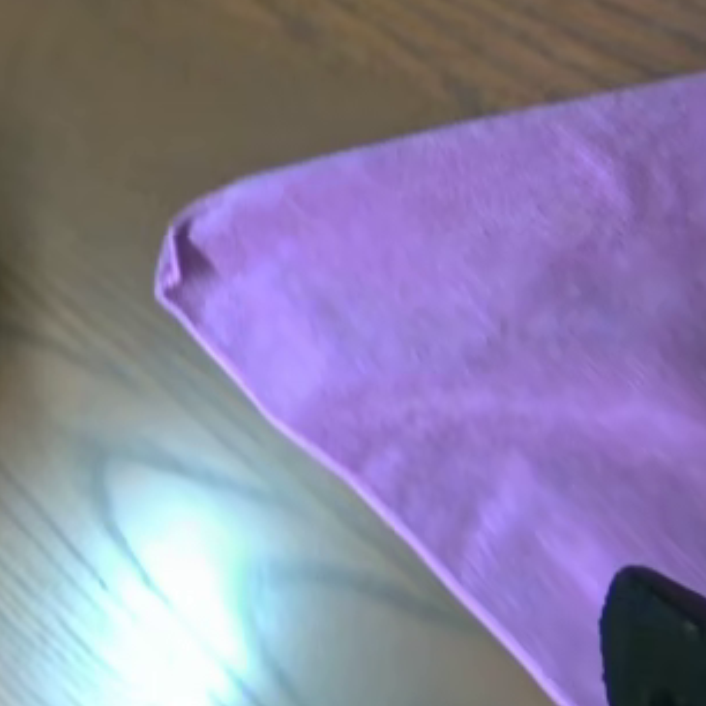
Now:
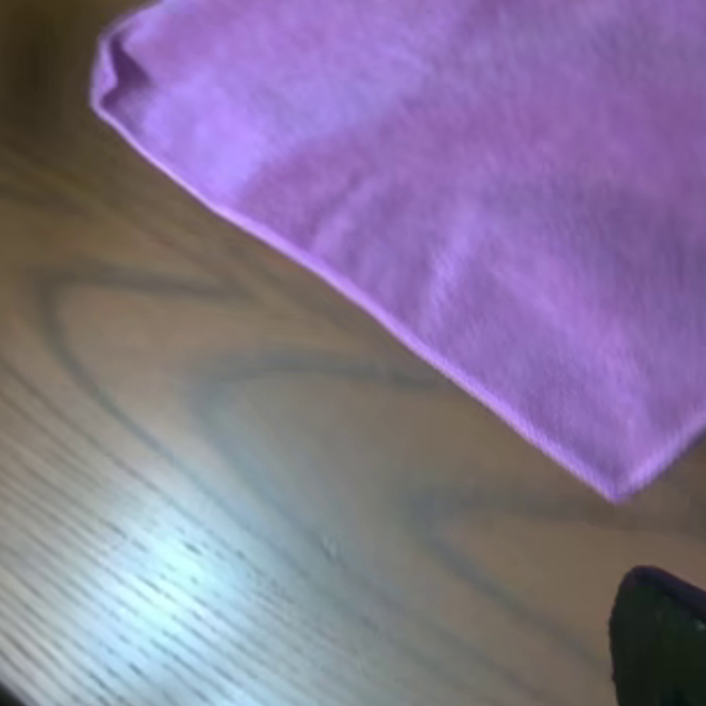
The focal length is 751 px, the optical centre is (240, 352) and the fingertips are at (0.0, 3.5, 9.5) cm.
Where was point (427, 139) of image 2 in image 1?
[487, 396]
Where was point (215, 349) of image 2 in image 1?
[258, 549]
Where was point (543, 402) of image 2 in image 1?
[572, 670]
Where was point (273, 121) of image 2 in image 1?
[335, 346]
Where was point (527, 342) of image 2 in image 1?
[562, 607]
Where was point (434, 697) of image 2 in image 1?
out of view
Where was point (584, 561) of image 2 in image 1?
out of view
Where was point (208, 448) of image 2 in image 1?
[244, 646]
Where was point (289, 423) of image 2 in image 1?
[325, 638]
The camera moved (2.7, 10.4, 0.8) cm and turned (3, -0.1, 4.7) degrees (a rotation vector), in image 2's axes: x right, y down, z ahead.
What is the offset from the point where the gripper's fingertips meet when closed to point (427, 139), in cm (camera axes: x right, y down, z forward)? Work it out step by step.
In image 1: (487, 396)
Lens distortion: small
Corrected for the turn = (487, 396) rotated by (-3, 0.1, -4.7) degrees = (494, 415)
Disparity in y = 415 - 139 = 276 px
Pixels from centre = 415 - 352 = 63 px
Depth = (focal length * move down - pixels from centre * move ahead) / disparity = (751 * 10.4 - 63 * 0.8) / 276 = (7810.4 - 50.4) / 276 = 7760 / 276 = 28.1 cm
Right of the camera = (x - centre x) * depth / focal length = (427 - 240) * 28.1 / 751 = 7.0 cm
Down from the camera = (y - centre y) * depth / focal length = (139 - 352) * 28.1 / 751 = -8.0 cm
From the fingertips = (right, down, depth) - fingertips = (7.0, -8.0, 28.1) - (0.0, 3.5, 9.5) = (7.0, -11.5, 18.6) cm
Between the fingers? no
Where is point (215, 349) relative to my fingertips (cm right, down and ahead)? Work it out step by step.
In image 1: (258, 549)
Lens distortion: small
Corrected for the turn = (258, 549) rotated by (-3, 0.1, -4.7) degrees = (278, 589)
Disparity in y = 589 - 349 = 240 px
Pixels from centre = 589 - 352 = 237 px
Depth = (focal length * move down - pixels from centre * move ahead) / disparity = (751 * 10.4 - 237 * 0.8) / 240 = (7810.4 - 189.6) / 240 = 7620.8 / 240 = 31.8 cm
Right of the camera = (x - centre x) * depth / focal length = (215 - 240) * 31.8 / 751 = -1.1 cm
Down from the camera = (y - centre y) * depth / focal length = (349 - 352) * 31.8 / 751 = -0.1 cm
From the fingertips = (right, down, depth) - fingertips = (-1.1, -0.1, 31.8) - (0.0, 3.5, 9.5) = (-1.1, -3.6, 22.3) cm
Between the fingers? no
